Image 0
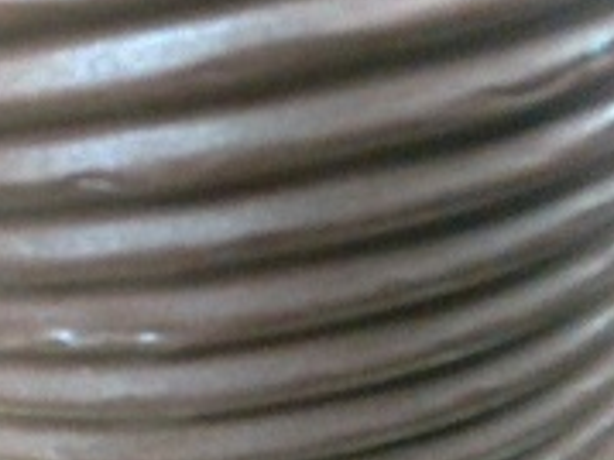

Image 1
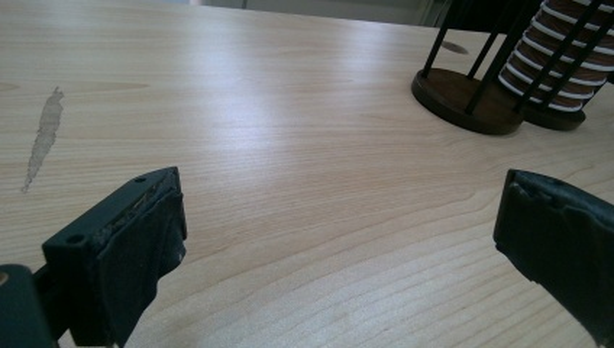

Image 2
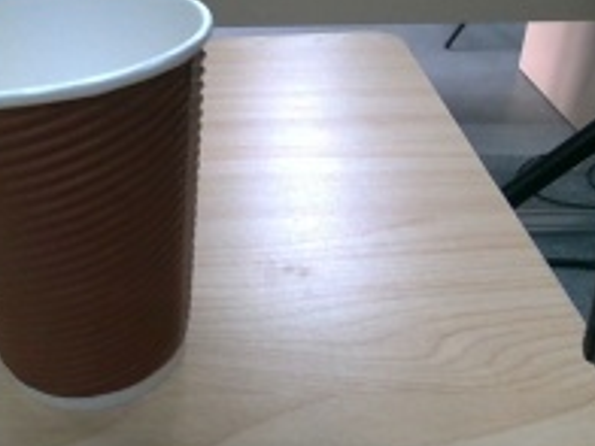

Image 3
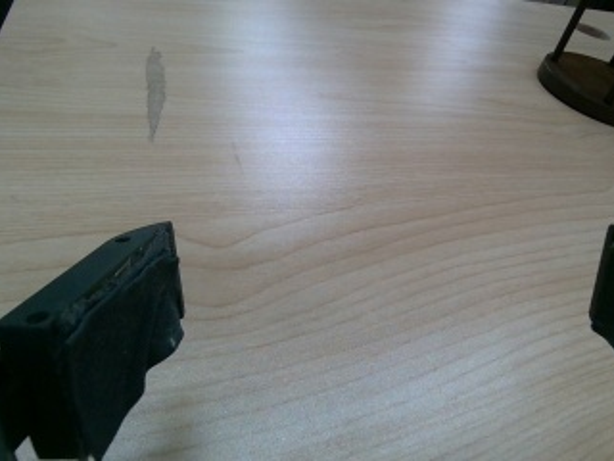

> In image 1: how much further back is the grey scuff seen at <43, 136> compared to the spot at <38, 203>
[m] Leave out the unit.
0.03
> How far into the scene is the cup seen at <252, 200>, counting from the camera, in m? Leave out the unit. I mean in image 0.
0.04
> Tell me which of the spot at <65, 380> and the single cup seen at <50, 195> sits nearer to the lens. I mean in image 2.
single cup seen at <50, 195>
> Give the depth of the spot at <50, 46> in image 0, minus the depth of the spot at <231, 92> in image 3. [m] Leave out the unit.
-0.19
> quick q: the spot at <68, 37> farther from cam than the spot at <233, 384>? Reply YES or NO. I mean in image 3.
YES
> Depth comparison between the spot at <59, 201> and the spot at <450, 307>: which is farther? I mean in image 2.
spot at <450, 307>
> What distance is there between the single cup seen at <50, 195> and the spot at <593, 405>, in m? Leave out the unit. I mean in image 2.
0.17
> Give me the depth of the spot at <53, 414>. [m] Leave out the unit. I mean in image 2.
0.19
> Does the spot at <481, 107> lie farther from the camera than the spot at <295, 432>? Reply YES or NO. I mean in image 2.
YES
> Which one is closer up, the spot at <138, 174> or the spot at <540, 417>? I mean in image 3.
spot at <540, 417>
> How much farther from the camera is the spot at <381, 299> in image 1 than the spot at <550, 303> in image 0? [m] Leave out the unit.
0.08
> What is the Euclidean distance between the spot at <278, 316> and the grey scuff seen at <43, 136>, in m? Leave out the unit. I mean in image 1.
0.16
